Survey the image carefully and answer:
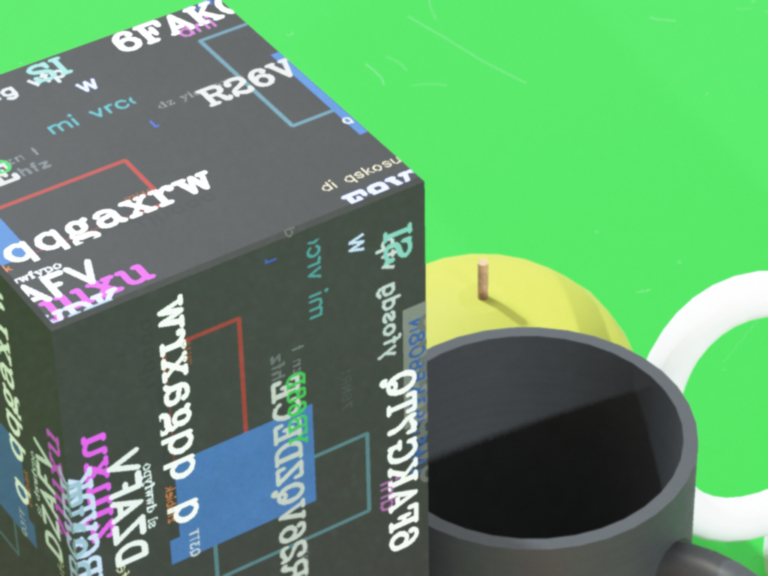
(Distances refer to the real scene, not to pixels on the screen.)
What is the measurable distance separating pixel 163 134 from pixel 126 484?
62mm

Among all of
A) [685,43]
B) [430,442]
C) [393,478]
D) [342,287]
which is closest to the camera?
[342,287]

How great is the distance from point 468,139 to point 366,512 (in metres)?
0.299

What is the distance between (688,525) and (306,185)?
0.131 metres

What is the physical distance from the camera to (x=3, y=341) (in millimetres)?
502

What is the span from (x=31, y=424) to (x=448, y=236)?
30.5 cm

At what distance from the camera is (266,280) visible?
0.499 meters

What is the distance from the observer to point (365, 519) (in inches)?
21.56

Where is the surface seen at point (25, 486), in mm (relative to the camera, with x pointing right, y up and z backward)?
(-64, -35, -520)

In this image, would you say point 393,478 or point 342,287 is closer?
point 342,287

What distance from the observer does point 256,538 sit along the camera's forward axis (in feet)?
1.750

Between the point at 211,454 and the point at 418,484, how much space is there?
52mm

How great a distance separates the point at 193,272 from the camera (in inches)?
19.25

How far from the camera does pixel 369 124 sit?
0.839 meters

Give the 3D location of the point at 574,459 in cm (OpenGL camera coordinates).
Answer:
(4.1, -3.7, -63.6)

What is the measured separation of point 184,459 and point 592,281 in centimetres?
28.6

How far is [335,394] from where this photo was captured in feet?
1.721

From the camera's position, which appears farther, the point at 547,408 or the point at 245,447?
the point at 547,408

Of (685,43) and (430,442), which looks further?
(685,43)

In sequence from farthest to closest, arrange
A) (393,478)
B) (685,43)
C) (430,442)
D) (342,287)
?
(685,43) > (430,442) > (393,478) > (342,287)

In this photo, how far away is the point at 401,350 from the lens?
528mm

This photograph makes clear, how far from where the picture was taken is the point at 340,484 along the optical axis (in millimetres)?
539

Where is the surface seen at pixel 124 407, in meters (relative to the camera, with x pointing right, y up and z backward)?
(-0.044, -0.020, -0.497)
